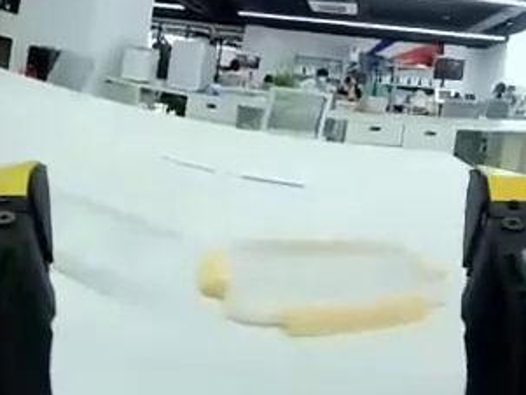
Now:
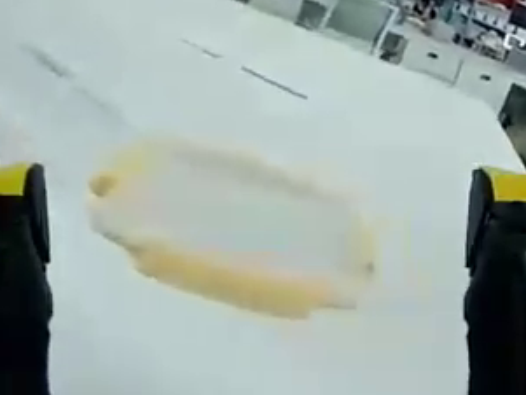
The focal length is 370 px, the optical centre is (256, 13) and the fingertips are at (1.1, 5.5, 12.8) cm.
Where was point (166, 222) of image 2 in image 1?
[283, 298]
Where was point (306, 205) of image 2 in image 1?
[371, 257]
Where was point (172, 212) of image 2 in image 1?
[280, 290]
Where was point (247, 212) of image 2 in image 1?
[333, 274]
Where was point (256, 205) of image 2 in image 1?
[335, 268]
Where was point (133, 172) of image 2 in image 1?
[228, 273]
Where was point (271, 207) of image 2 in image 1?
[347, 265]
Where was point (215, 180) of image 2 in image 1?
[292, 261]
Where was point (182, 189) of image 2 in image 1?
[273, 274]
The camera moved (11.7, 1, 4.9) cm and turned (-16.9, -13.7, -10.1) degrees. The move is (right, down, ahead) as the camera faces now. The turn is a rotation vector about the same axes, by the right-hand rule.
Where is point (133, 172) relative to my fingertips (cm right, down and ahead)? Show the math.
Same point in image 1: (228, 273)
Lens distortion: large, but it has little effect on this depth
With the camera's turn undone = (228, 273) rotated by (16.9, 13.7, 10.1) degrees = (285, 134)
Disparity in x = 285 - 133 = 152 px
Pixels from centre = 285 - 256 = 29 px
Depth = (focal length · move right - pixels from centre · move ahead) / disparity = (370 · 11.7 - 29 · 4.9) / 152 = (4329 - 142.1) / 152 = 4186.9 / 152 = 27.5 cm
Right of the camera ≈ -10.3 cm
Down from the camera ≈ 13.3 cm
Offset = (right, down, depth) - fingertips = (-10.3, 13.3, 27.5) - (1.1, 5.5, 12.8) = (-11.4, 7.8, 14.7) cm
Between the fingers? no
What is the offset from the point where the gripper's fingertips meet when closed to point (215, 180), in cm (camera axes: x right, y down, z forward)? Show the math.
Same point in image 1: (292, 261)
Lens distortion: large, but it has little effect on this depth
With the camera's turn undone = (292, 261) rotated by (16.9, 13.7, 10.1) degrees = (342, 141)
Disparity in x = 342 - 215 = 127 px
Pixels from centre = 342 - 256 = 86 px
Depth = (focal length · move right - pixels from centre · move ahead) / disparity = (370 · 11.7 - 86 · 4.9) / 127 = (4329 - 421.4) / 127 = 3907.6 / 127 = 30.8 cm
Right of the camera ≈ -3.7 cm
Down from the camera ≈ 15.1 cm
Offset = (right, down, depth) - fingertips = (-3.7, 15.1, 30.8) - (1.1, 5.5, 12.8) = (-4.8, 9.6, 18.0) cm
Between the fingers? no
